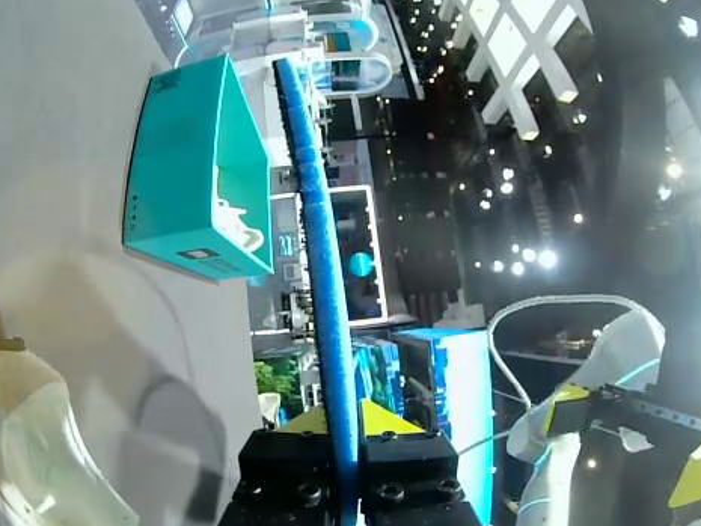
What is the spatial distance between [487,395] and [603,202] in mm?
3300

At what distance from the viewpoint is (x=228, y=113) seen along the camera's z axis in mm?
539

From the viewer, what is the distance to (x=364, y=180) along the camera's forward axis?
6556 mm

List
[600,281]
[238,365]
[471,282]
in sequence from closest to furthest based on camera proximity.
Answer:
[238,365] → [600,281] → [471,282]

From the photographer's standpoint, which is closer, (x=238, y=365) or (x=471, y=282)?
(x=238, y=365)

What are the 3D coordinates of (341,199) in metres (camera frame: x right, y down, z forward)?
(-0.192, -1.313, 6.535)

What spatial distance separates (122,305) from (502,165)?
6.359 metres

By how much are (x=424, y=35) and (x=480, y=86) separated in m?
2.471

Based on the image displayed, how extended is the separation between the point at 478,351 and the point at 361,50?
18.267 feet

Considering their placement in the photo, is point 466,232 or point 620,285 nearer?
point 620,285

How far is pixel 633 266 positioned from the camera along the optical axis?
2.930 meters

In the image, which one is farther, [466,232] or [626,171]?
[466,232]

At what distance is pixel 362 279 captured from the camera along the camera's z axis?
20.778 feet

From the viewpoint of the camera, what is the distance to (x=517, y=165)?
200.60 inches

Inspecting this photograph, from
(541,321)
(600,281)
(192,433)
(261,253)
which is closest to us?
(192,433)

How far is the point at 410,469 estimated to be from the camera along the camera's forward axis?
59mm

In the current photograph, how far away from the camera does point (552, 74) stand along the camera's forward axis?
3.515 m

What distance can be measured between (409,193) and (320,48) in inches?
136.06

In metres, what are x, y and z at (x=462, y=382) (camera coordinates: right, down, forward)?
(0.899, 0.954, 2.338)

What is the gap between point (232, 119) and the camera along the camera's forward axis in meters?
0.563

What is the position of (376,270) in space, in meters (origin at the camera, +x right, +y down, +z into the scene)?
(0.508, 0.148, 6.350)

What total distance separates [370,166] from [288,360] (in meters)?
5.078

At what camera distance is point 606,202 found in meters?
3.323
